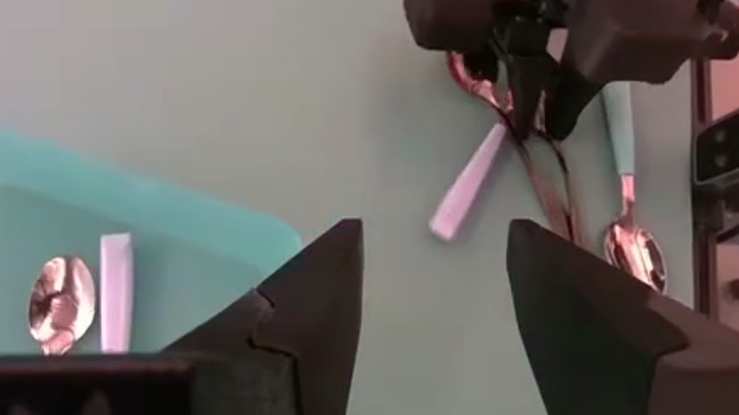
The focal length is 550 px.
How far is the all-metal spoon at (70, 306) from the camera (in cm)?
24.9
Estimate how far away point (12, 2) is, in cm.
32.6
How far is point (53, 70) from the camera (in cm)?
31.5
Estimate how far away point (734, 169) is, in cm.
33.0
